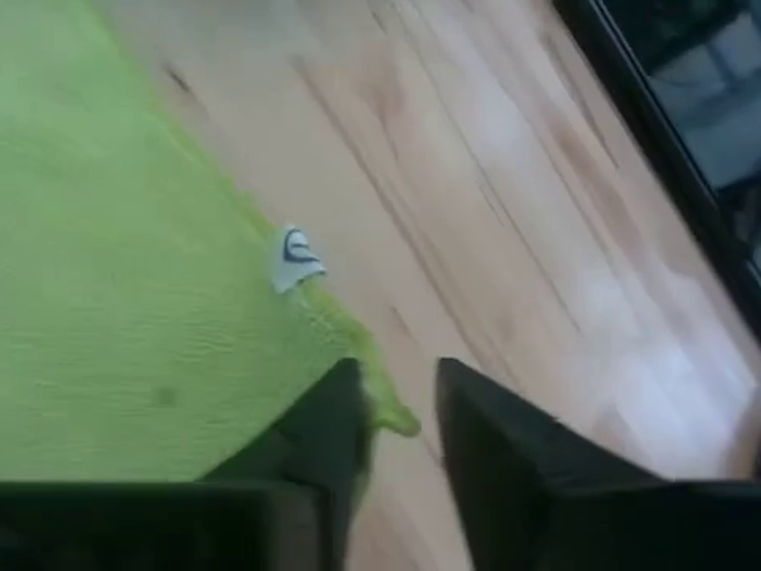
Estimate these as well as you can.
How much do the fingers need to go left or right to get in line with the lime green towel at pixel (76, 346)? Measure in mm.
84 mm to the left

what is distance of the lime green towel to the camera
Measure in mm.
140 mm

